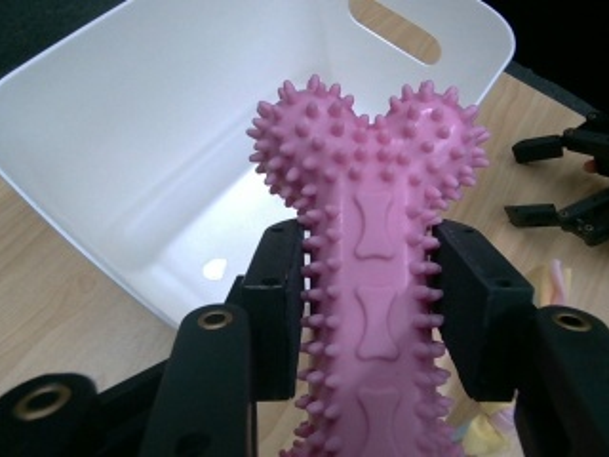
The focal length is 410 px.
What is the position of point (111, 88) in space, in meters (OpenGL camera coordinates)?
(-0.114, 0.083, -0.250)

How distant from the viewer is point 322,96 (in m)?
0.09

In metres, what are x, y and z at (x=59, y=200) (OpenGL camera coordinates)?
(-0.141, 0.016, -0.246)

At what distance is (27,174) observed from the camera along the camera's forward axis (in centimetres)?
22.0

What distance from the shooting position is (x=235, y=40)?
0.31 metres

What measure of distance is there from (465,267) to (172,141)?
0.935ft

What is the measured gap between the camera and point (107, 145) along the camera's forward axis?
273mm

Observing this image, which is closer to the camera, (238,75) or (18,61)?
(238,75)

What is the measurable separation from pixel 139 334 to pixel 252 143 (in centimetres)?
17.6

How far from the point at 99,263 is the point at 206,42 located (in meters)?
0.19

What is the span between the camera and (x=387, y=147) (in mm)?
87

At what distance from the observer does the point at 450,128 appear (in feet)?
0.29

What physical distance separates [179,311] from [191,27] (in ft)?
0.63

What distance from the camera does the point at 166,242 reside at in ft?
1.06

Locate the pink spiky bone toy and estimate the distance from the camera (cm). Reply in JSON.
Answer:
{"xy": [372, 248], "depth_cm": 8.3}

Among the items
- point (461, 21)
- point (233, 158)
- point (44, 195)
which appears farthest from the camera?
point (233, 158)

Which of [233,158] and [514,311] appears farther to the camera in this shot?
[233,158]

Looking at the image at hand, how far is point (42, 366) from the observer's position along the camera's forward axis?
28.5 cm
